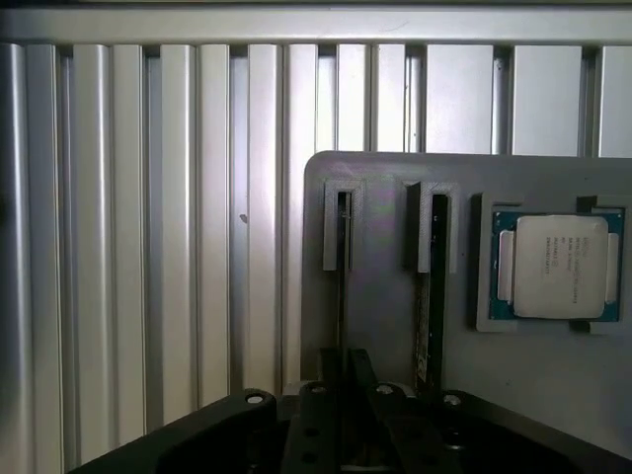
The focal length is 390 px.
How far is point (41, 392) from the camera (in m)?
0.184
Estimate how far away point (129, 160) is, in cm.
18.1
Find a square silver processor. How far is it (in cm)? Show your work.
Position in the image: (560, 267)
Edge pixels: (558, 318), (563, 215)
Size in the image = √((563 − 558)² + (318 − 215)²) = 103 px
Actual size ≈ 4.2 cm
Distance = focal length × actual size / size in the image = 390 × 4.2 / 103 = 15.9 cm
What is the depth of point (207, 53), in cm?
17.7
